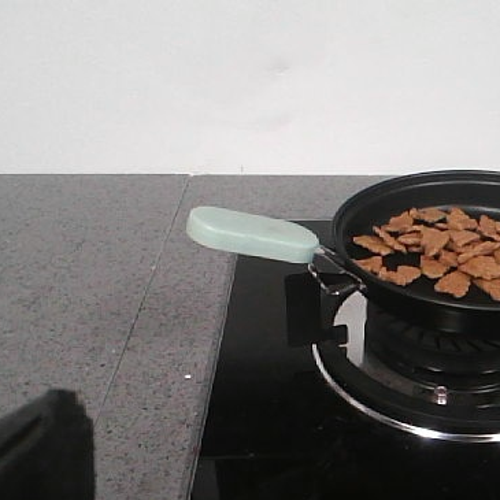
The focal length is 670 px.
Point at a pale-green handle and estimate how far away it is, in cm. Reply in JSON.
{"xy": [219, 229], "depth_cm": 31.2}
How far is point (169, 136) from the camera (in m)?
0.633
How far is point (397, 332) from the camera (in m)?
0.383
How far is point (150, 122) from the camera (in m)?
0.624
